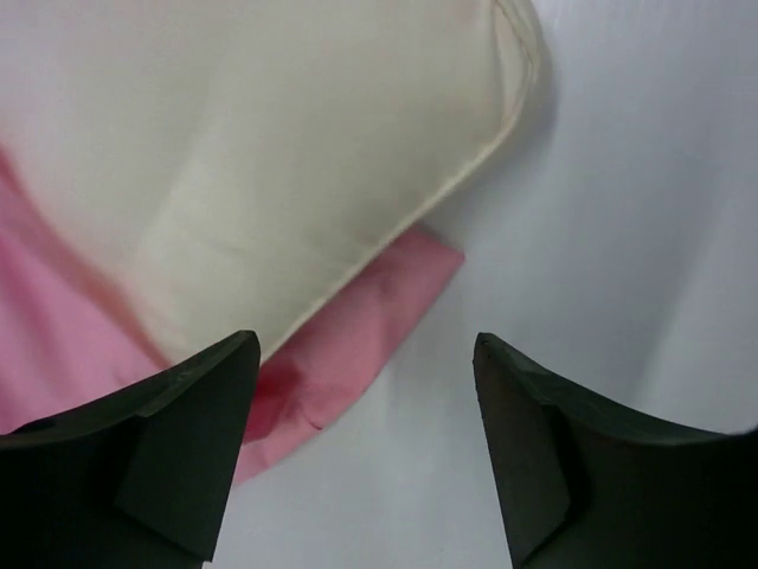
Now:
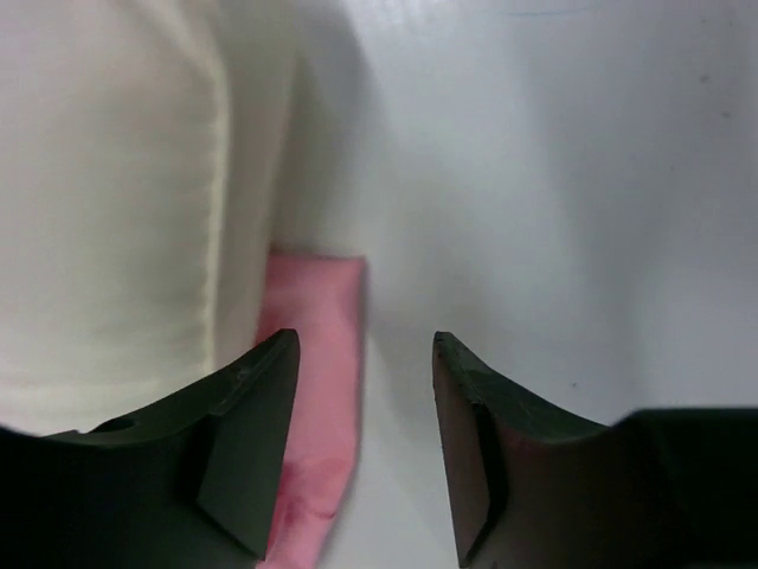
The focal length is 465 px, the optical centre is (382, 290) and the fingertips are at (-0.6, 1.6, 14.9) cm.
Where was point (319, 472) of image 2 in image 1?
[324, 391]
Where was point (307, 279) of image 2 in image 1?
[422, 254]
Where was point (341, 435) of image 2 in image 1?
[359, 370]
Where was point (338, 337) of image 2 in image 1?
[412, 301]
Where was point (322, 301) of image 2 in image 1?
[418, 270]
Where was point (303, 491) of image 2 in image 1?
[304, 400]
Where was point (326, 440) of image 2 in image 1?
[343, 368]
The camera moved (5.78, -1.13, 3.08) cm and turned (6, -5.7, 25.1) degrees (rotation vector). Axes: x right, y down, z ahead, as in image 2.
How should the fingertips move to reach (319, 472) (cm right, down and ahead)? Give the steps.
Same point in image 1: (324, 391)
Lens distortion: small
Without the rotation = (324, 391) rotated by (-6, 5.7, -25.1) degrees = (428, 447)
Disparity in x = 428 - 319 = 109 px
Pixels from centre = 428 - 382 = 46 px
Depth = (focal length · move right - pixels from centre · move ahead) / disparity = (465 · 5.78 - 46 · 3.08) / 109 = (2687.7 - 141.68) / 109 = 2546.02 / 109 = 23.4 cm
Right of the camera = (x - centre x) · depth / focal length = (319 - 382) · 23.4 / 465 = -3.2 cm
Down from the camera = (y - centre y) · depth / focal length = (472 - 290) · 23.4 / 465 = 9.2 cm
Offset = (right, down, depth) - fingertips = (-3.2, 9.2, 23.4) - (-0.6, 1.6, 14.9) = (-2.6, 7.6, 8.5) cm
Between the fingers? no
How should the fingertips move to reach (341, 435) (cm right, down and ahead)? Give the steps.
Same point in image 1: (359, 370)
Lens distortion: small
Without the rotation = (359, 370) rotated by (-6, 5.7, -25.1) degrees = (452, 412)
Disparity in x = 452 - 341 = 111 px
Pixels from centre = 452 - 382 = 70 px
Depth = (focal length · move right - pixels from centre · move ahead) / disparity = (465 · 5.78 - 70 · 3.08) / 111 = (2687.7 - 215.6) / 111 = 2472.1 / 111 = 22.3 cm
Right of the camera = (x - centre x) · depth / focal length = (341 - 382) · 22.3 / 465 = -2.0 cm
Down from the camera = (y - centre y) · depth / focal length = (435 - 290) · 22.3 / 465 = 7.0 cm
Offset = (right, down, depth) - fingertips = (-2.0, 7.0, 22.3) - (-0.6, 1.6, 14.9) = (-1.4, 5.4, 7.4) cm
Between the fingers? no
